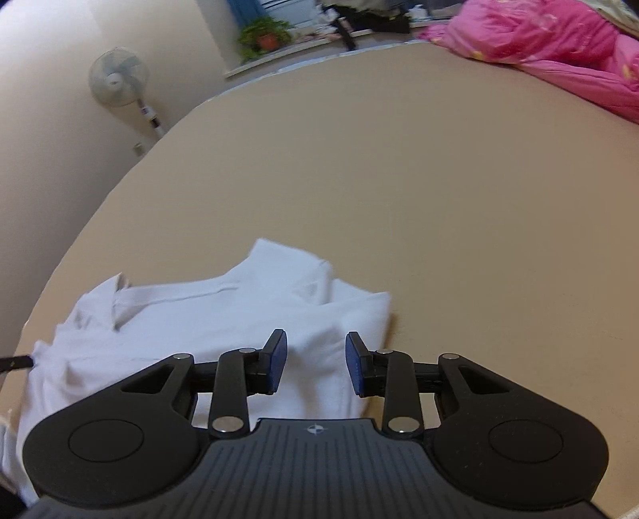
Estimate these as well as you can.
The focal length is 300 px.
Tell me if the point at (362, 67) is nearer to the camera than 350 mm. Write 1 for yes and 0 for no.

0

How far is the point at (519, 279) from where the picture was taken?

214 mm from the camera.

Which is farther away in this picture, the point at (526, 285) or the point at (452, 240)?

Farther: the point at (452, 240)

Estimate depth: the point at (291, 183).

420 mm or so.

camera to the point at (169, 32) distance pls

1358 mm or so.

